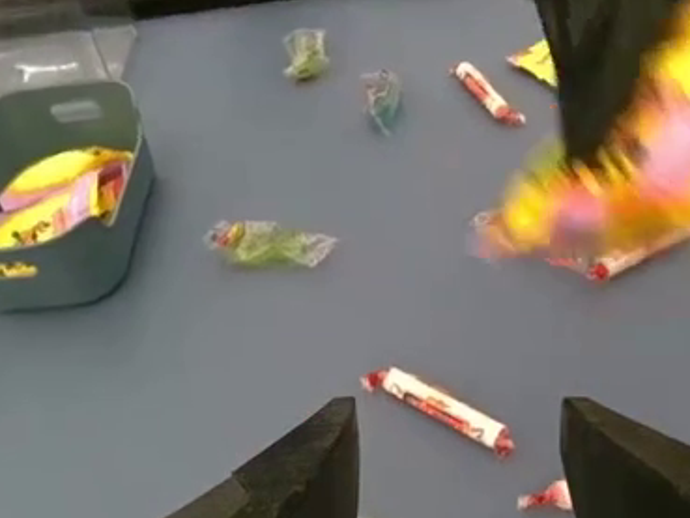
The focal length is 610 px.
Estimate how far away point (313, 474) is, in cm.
7.5
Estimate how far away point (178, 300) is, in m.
0.350
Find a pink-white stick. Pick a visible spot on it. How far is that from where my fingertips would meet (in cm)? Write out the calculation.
Where the fingertips would meet: pixel (460, 438), depth ~ 11.0 cm
Pink-white stick: pixel (438, 410), depth ~ 28.6 cm
Ahead = object depth - fingertip depth = 28.6 - 11.0 = 17.6 cm
Right of the fingertips ~ 0.6 cm
Down from the fingertips ~ 1.8 cm
Distance = sqrt(ahead**2 + right**2 + down**2) = sqrt(17.6**2 + 0.6**2 + 1.8**2) = 17.7 cm
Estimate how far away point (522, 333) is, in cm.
31.8
